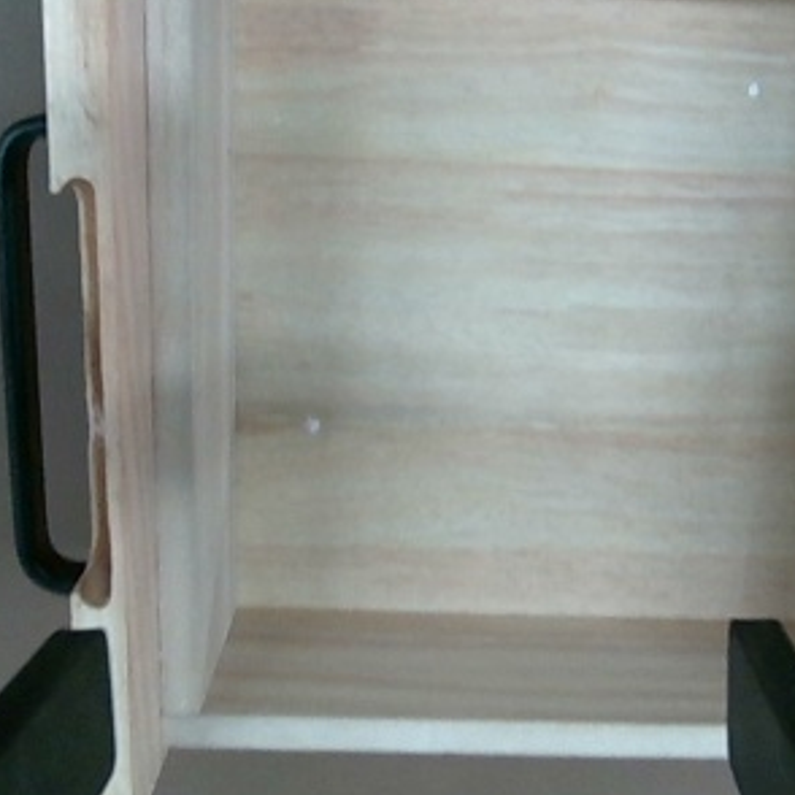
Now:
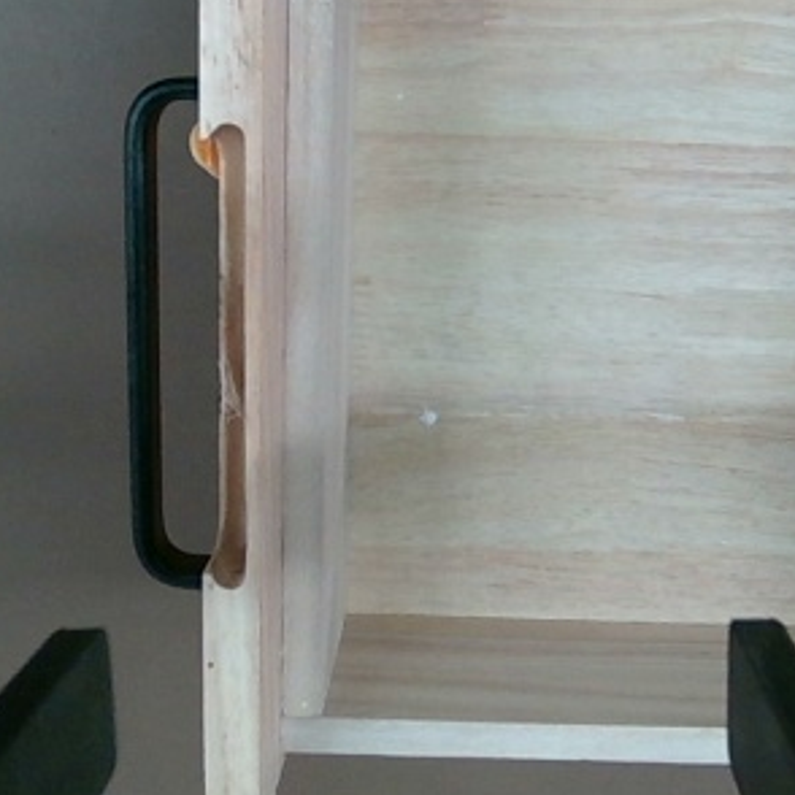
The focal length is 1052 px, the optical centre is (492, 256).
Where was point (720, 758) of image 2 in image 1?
[577, 751]
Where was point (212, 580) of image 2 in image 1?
[79, 599]
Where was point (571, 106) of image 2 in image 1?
[447, 130]
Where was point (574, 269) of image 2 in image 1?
[451, 285]
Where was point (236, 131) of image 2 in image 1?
[87, 184]
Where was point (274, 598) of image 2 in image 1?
[147, 609]
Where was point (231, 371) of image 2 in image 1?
[97, 403]
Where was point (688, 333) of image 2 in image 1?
[562, 347]
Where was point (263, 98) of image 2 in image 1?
[112, 152]
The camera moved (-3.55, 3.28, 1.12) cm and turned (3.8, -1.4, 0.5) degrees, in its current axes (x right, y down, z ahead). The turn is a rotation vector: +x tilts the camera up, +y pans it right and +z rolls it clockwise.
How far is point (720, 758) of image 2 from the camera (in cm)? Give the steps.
In image 1: (577, 751)
Lens distortion: small
Corrected for the turn = (577, 751) rotated by (-3.8, 1.4, -0.5) degrees = (611, 840)
Disparity in x = 611 - 720 = -109 px
Pixels from centre = 611 - 492 = 119 px
Depth = (focal length · move right - pixels from centre · move ahead) / disparity = (1052 · (-3.55) - 119 · 1.12) / (-109) = (-3734.6 - 133.28) / (-109) = -3867.88 / (-109) = 35.5 cm
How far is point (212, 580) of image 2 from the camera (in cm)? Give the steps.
In image 1: (79, 599)
Lens distortion: small
Corrected for the turn = (79, 599) rotated by (-3.8, 1.4, -0.5) degrees = (102, 678)
Disparity in x = 102 - 212 = -110 px
Pixels from centre = 102 - 492 = -390 px
Depth = (focal length · move right - pixels from centre · move ahead) / disparity = (1052 · (-3.55) - (-390) · 1.12) / (-110) = (-3734.6 - (-436.8)) / (-110) = -3297.8 / (-110) = 30.0 cm
